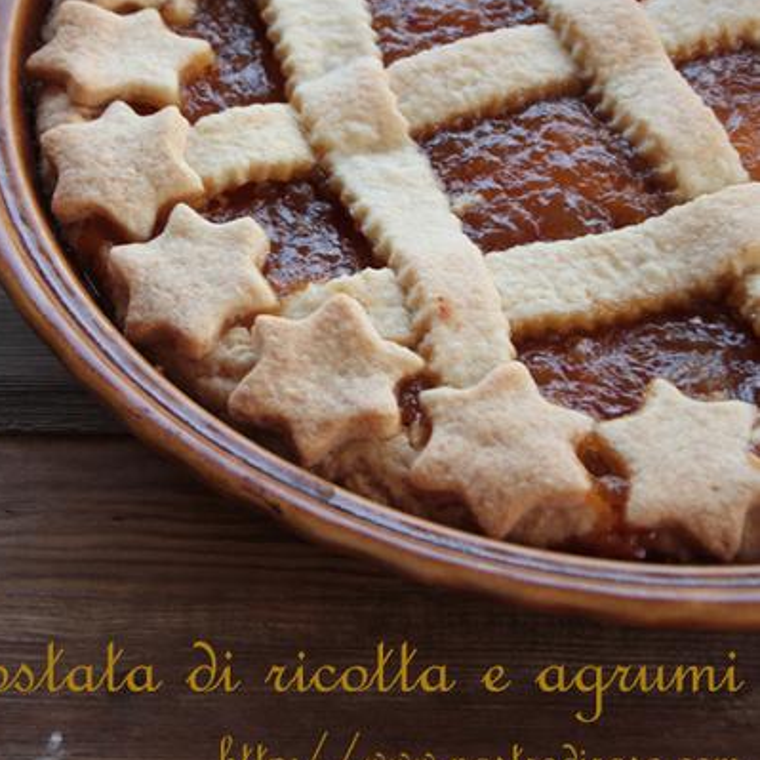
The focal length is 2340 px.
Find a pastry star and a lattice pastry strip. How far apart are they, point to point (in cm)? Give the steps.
Pastry star: at (324, 380), depth ~ 58.1 cm
Lattice pastry strip: at (370, 132), depth ~ 63.5 cm
Difference across the image ~ 6.4 cm
Depth difference = 63.5 - 58.1 = 5.4 cm
Total distance = sqrt(difference across the image**2 + depth difference**2) = sqrt(6.4**2 + 5.4**2) = 8.4 cm
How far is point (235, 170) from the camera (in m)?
0.630
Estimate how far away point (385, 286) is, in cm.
60.3
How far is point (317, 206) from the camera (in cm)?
63.0
